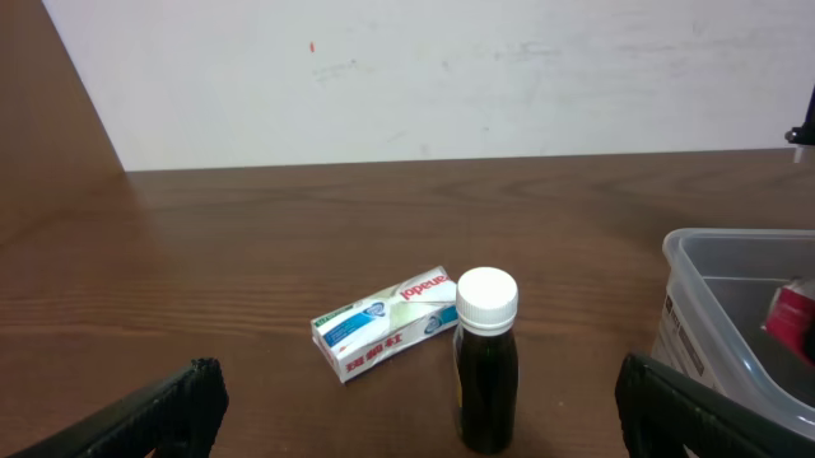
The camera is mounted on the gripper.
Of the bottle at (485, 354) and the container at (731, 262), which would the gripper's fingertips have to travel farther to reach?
the container
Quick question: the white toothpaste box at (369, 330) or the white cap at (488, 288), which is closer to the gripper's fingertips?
the white cap
